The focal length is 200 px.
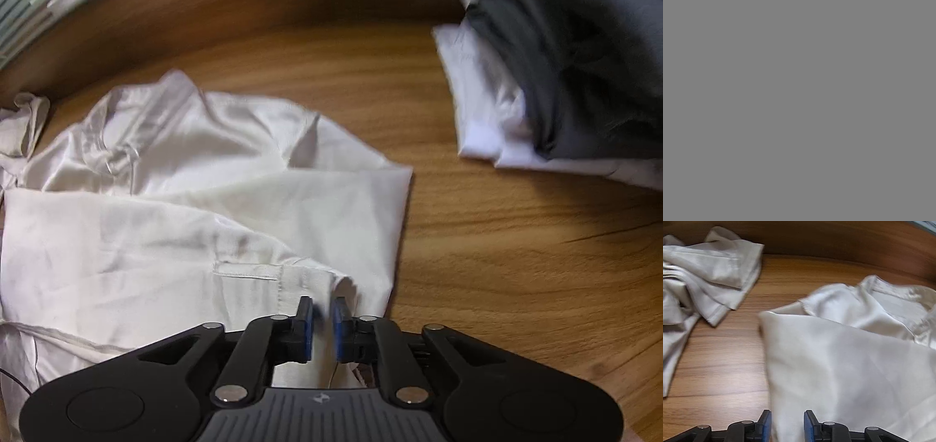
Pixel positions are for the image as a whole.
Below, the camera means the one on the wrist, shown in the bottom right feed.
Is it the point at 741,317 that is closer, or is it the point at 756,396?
the point at 756,396

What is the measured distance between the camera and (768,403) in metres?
0.203

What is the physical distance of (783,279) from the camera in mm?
324

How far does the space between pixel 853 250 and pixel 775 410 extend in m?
0.338

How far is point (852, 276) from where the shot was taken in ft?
1.205

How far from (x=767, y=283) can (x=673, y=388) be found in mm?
206

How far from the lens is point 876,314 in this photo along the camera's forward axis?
27.7cm

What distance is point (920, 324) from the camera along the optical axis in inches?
11.67

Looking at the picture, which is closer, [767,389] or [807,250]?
[767,389]

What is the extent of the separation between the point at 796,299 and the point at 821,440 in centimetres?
23.6

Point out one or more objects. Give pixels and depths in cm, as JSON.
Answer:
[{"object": "wooden table", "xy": [716, 372], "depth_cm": 21.2}]

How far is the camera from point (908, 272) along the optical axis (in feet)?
1.409

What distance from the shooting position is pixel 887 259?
15.68 inches

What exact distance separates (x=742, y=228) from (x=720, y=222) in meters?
0.040

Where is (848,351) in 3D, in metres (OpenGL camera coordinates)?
(0.055, -0.021, -0.219)

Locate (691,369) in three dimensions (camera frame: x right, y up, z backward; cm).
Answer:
(-12.6, -4.1, -20.9)

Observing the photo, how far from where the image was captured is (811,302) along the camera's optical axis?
0.252 m

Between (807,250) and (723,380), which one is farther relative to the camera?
(807,250)
